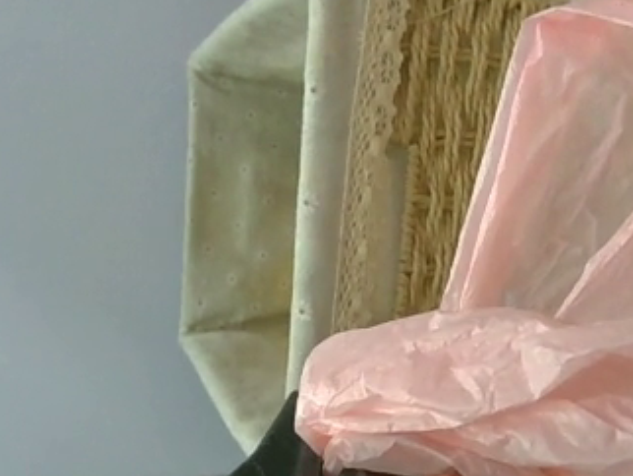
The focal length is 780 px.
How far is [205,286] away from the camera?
2.201 feet

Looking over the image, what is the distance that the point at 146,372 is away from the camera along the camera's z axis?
70.0 centimetres

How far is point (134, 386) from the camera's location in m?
0.697

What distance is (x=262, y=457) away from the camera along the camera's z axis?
0.347 ft

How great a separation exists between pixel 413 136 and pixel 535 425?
269mm

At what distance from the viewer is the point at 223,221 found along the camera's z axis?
2.207 feet

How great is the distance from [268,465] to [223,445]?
2.119 feet

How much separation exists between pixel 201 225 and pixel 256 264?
0.059 m

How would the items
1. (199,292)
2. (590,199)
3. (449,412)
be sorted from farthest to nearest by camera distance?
(199,292) → (590,199) → (449,412)

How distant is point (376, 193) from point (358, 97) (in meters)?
0.043

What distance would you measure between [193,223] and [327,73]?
1.152ft

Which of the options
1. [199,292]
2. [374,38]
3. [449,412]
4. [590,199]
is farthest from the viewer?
[199,292]

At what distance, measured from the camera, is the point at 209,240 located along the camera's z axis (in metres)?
0.671

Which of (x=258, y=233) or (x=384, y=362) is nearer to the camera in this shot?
(x=384, y=362)

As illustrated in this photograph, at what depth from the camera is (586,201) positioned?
152mm

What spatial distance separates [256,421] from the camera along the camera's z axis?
433 mm

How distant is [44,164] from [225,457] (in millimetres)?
310

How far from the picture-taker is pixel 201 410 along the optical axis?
71.5 cm

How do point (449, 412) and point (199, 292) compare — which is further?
point (199, 292)

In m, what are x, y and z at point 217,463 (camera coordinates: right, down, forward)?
(-0.094, 0.214, 0.719)

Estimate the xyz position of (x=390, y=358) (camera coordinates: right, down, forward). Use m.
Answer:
(0.010, 0.017, 0.107)

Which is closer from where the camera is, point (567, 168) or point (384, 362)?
point (384, 362)

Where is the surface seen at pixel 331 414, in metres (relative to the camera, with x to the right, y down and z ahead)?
(0.002, 0.025, 0.106)
